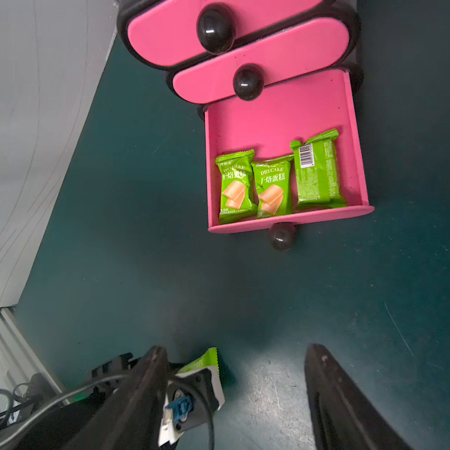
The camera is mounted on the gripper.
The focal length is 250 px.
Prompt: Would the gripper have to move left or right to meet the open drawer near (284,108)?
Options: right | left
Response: right

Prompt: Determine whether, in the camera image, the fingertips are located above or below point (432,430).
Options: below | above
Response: above

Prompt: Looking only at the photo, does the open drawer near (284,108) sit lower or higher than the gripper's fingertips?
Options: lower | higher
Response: higher

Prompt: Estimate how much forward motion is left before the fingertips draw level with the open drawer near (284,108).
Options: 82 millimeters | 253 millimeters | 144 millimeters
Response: 253 millimeters

